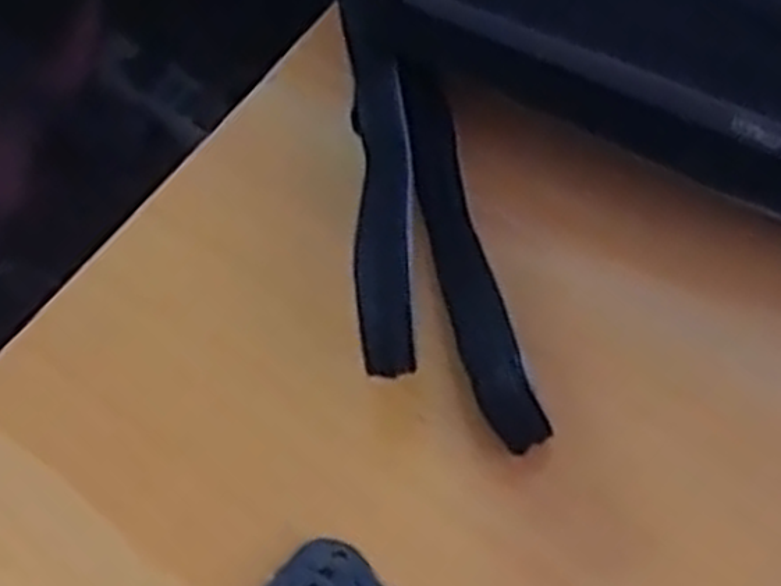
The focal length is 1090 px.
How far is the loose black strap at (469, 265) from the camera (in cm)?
38.8
